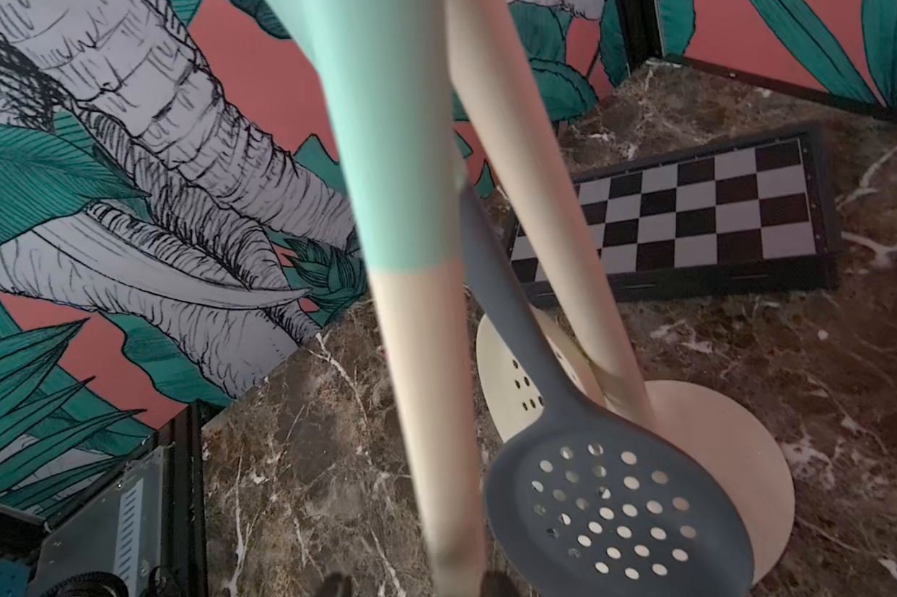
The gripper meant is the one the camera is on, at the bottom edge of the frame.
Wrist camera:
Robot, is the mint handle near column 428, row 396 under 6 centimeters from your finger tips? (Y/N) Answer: Y.
